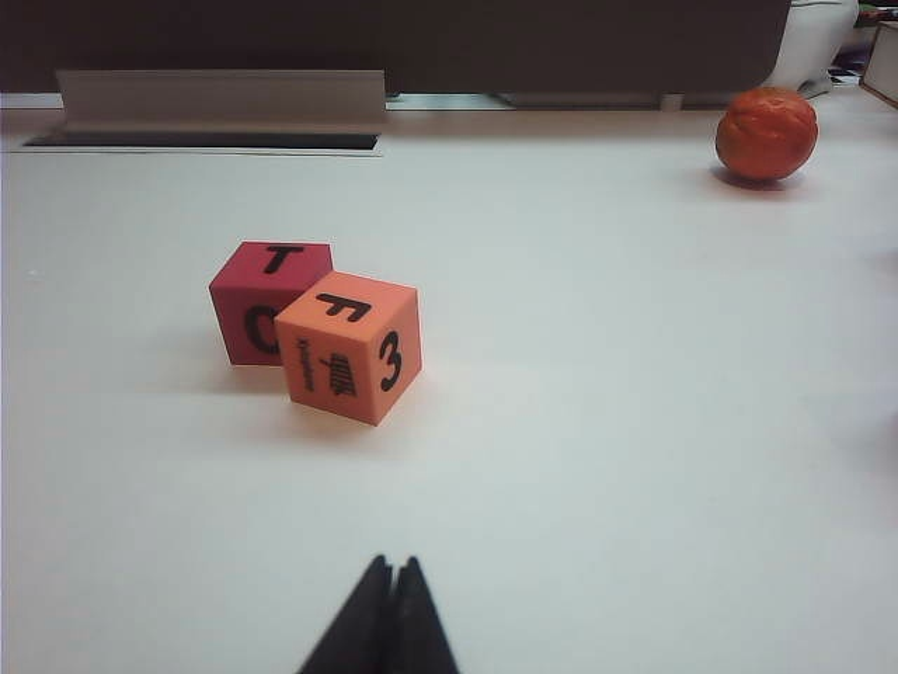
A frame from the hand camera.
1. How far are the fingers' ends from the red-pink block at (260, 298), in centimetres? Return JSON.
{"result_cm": 25.5}
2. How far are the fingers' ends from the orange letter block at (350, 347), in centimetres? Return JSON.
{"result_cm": 20.0}
